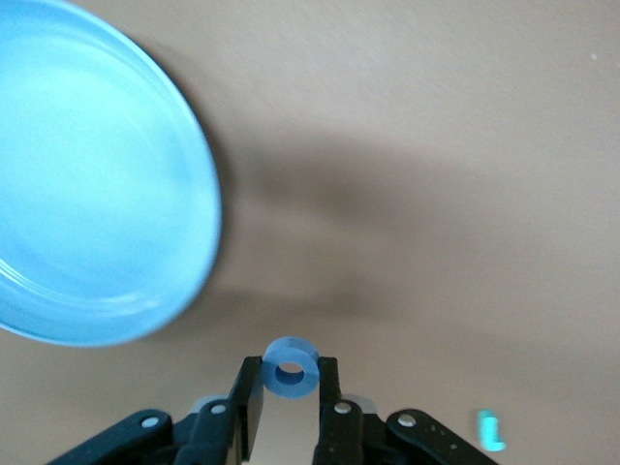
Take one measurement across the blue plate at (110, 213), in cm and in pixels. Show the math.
True span ~ 18.0 cm
Edge pixels: (110, 27), (110, 344)
Apparent span = 344 - 27 = 317 px
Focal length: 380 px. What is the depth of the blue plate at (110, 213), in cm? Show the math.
Depth = focal length * true span / apparent span = 380 * 18.0 / 317 = 21.6 cm
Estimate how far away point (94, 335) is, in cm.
24.0
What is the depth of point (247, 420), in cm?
12.8
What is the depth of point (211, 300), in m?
0.253
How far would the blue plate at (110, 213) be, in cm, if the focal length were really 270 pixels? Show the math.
Depth = focal length * true span / apparent span = 270 * 18.0 / 317 = 15.3 cm
